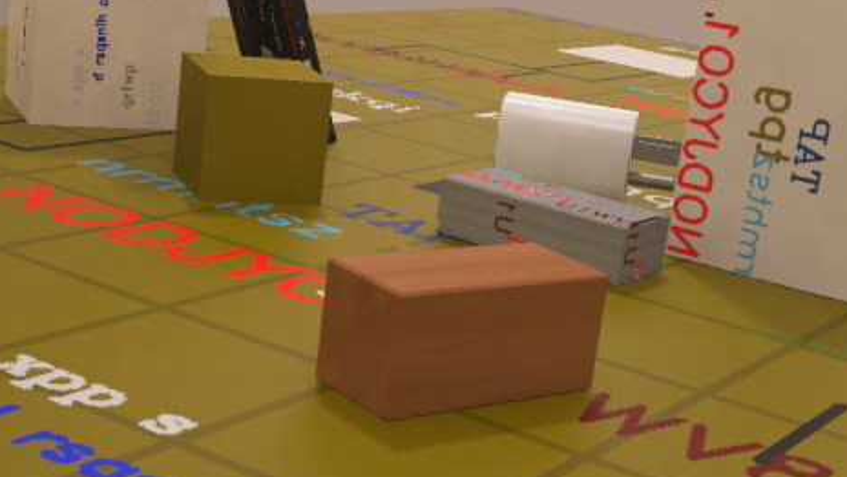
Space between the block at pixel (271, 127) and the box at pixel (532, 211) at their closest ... 4.1 cm
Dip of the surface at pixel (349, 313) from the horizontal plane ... 90°
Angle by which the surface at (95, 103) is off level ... 90°
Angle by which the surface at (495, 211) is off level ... 90°
